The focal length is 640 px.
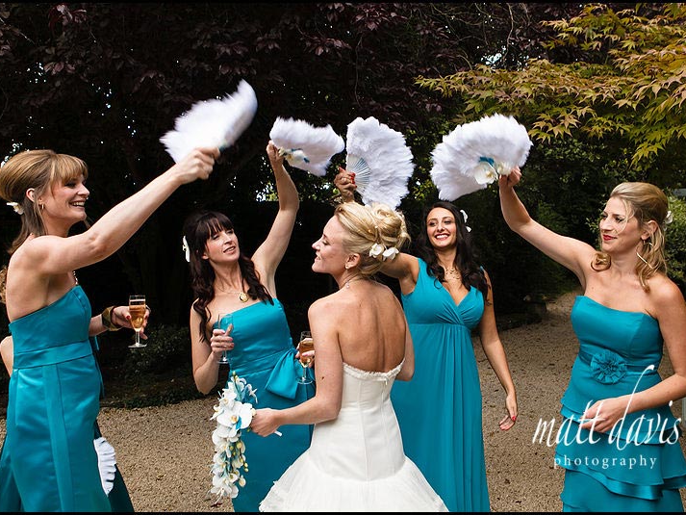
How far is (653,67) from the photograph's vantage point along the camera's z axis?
4.84 metres

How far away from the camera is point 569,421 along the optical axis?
3029mm

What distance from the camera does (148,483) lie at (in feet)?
18.0

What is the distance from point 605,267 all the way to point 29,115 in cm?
624

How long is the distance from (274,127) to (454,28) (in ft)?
23.5

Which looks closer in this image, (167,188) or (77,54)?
(167,188)

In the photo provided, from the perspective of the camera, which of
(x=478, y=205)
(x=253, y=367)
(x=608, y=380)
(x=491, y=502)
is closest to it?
(x=608, y=380)

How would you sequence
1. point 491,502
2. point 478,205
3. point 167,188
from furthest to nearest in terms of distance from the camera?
point 478,205 > point 491,502 > point 167,188

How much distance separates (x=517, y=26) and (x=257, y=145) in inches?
170

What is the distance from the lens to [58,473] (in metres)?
2.72

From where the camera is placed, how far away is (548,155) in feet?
41.5

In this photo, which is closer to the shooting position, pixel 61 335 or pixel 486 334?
pixel 61 335

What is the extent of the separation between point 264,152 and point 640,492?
23.6 feet

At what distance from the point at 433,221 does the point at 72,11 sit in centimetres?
425

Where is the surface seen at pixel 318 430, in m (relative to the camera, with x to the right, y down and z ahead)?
(-0.10, 0.69, 2.56)

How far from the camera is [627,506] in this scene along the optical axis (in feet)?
9.21

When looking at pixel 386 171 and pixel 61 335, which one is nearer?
pixel 61 335

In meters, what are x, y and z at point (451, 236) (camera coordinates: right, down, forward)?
(0.68, -0.13, 4.00)

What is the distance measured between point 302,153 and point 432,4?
21.6 feet

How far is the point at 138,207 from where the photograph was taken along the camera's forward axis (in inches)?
95.9

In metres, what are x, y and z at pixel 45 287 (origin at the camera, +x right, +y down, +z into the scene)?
(-1.27, 0.13, 2.74)

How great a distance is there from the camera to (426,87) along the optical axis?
24.9 ft

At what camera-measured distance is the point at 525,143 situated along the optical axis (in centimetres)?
322
